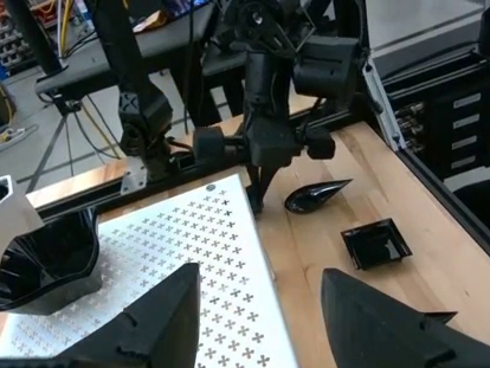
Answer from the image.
Input: Is the closest approach of the TCP's axis to the white board near x=223, y=284 within 5.1 centimeters? Answer yes or no.
Output: No
Input: How far does the camera sit from the white board near x=223, y=284?
Output: 28 centimeters
